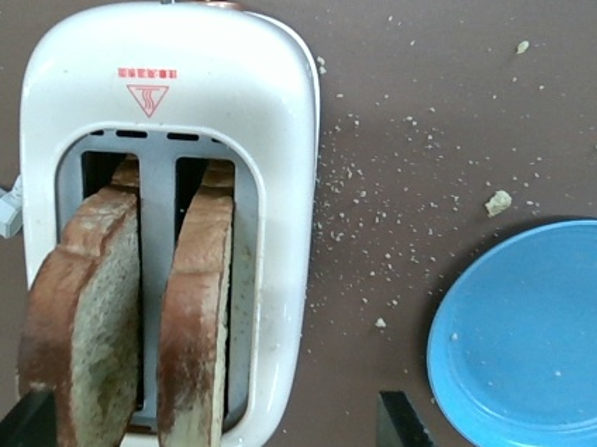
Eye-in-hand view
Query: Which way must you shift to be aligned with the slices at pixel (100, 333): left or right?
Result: Left
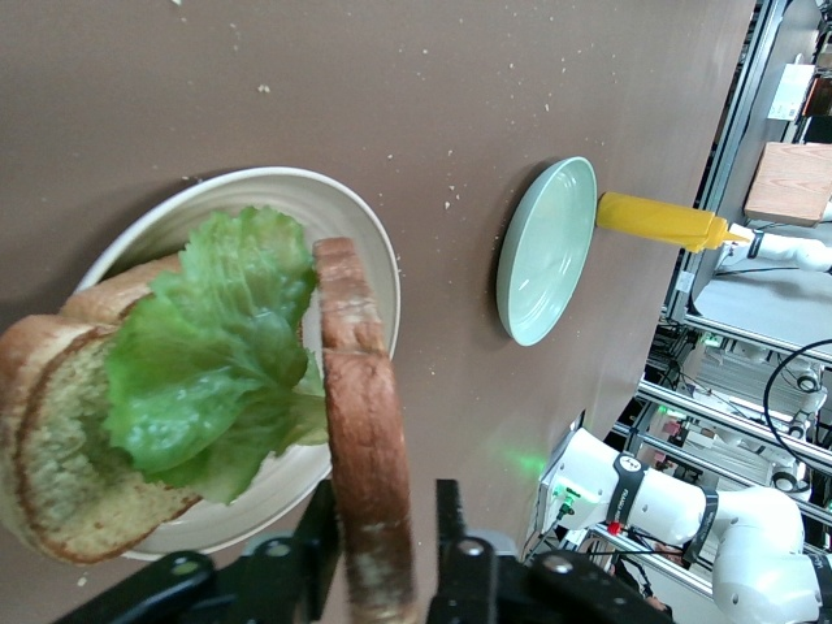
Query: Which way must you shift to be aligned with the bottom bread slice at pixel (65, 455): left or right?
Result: Left
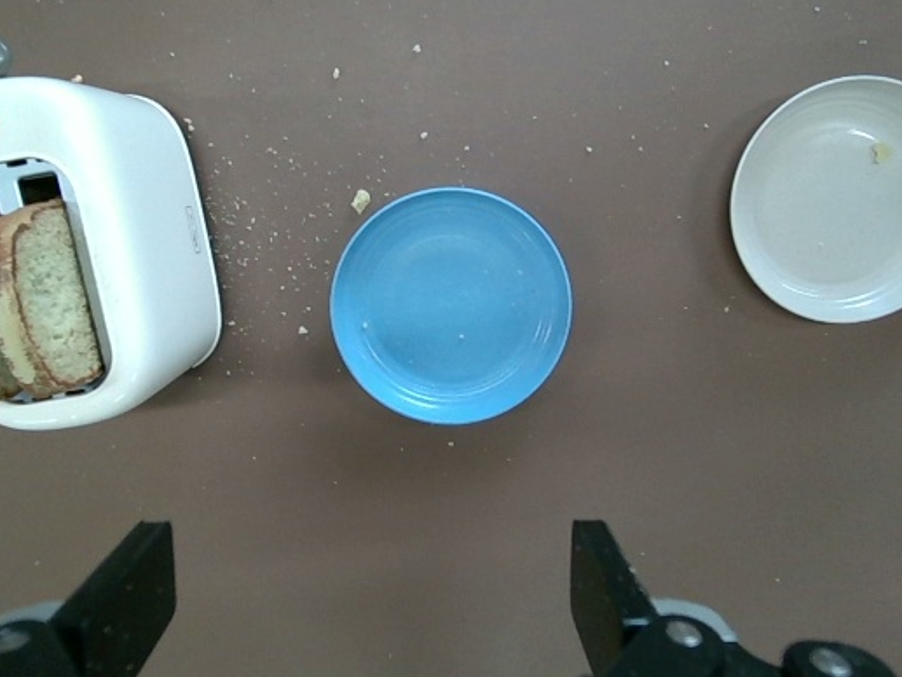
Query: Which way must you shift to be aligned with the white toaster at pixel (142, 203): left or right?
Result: Left
